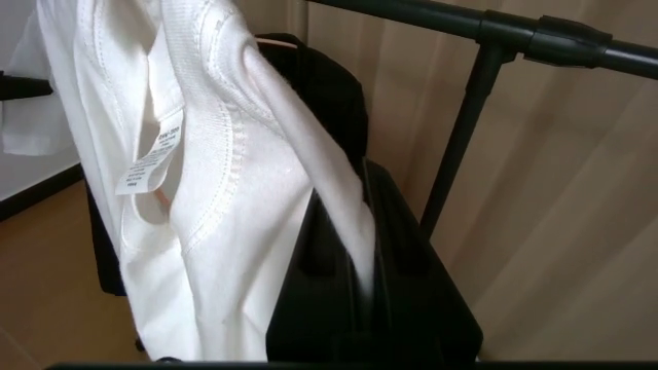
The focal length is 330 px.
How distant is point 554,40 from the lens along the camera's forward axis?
0.241m

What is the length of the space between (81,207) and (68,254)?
0.267 meters

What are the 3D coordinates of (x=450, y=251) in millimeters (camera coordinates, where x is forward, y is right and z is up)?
(985, 365, -192)

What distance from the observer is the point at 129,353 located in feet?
3.556

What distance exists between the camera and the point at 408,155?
815mm

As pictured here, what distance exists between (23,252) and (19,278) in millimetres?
134

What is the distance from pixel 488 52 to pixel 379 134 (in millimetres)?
541

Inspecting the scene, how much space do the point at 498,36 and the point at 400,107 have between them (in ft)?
1.567

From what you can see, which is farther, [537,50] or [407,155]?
[407,155]

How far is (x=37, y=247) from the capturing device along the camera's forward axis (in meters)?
1.360

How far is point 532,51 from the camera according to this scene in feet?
0.825

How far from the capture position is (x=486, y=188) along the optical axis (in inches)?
31.06

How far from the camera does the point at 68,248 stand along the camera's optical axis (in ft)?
4.478

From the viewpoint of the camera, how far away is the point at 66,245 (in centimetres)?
137.7

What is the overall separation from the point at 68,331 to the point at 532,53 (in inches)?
58.70

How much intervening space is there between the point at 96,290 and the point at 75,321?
122 millimetres

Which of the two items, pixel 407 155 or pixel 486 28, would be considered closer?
pixel 486 28

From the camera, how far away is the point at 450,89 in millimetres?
656

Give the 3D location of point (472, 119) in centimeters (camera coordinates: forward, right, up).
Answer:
(31.0, 13.5, 6.3)

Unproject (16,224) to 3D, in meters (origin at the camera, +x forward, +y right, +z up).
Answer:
(1.439, -1.368, -0.166)
